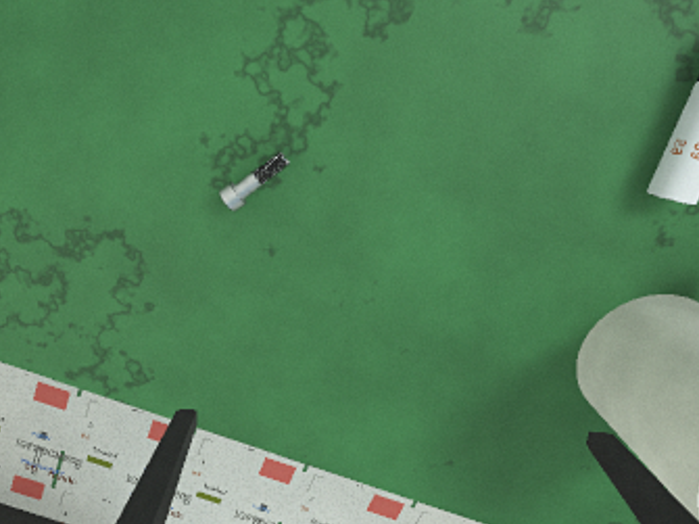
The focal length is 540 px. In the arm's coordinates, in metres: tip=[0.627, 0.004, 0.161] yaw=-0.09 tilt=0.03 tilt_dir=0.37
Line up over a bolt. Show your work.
Bolt: pixel (251, 182)
Spot straight below the gripper: (350, 277)
Error right in the picture ≈ -0.047 m
Error up in the picture ≈ 0.046 m
Picture right, in the arm's axes = (cos(yaw), sin(yaw)) = (cos(-0.09), sin(-0.09)) = (0.996, -0.090)
Picture up, in the arm's axes = (-sin(yaw), cos(yaw)) = (0.090, 0.996)
Move = error right * picture right + error up * picture up = -0.047 * (0.996, -0.090) + 0.046 * (0.090, 0.996) = (-0.043, 0.050) m
Goal = tip + move = (0.627, 0.004) + (-0.043, 0.050) = (0.584, 0.054) m
Length of the move = sqrt((-0.043)^2 + 0.050^2) = 0.066 m
Already lined up (within 0.02 m)? 0.066 >= 0.02, so no
